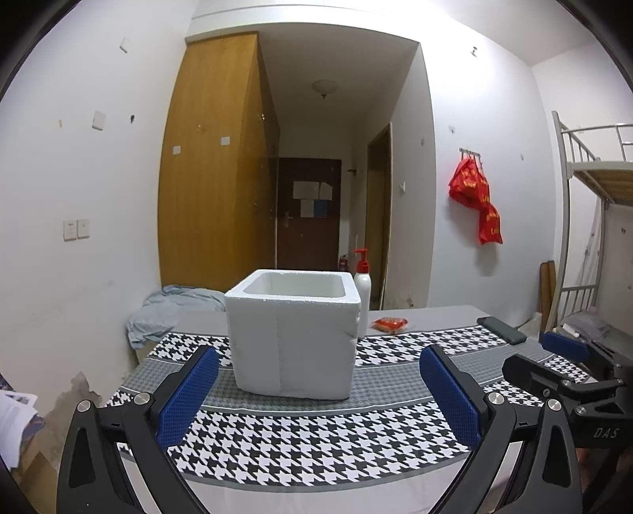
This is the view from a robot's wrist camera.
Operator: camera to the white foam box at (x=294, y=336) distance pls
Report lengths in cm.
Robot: 30.0cm
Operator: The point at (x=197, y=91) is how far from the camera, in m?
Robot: 1.190m
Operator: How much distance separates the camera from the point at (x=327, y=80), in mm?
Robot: 1996mm
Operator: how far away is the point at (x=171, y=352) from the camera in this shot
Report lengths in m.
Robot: 0.420m
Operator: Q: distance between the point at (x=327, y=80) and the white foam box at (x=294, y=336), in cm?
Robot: 275.2cm
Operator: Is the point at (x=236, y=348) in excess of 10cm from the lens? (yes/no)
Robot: yes
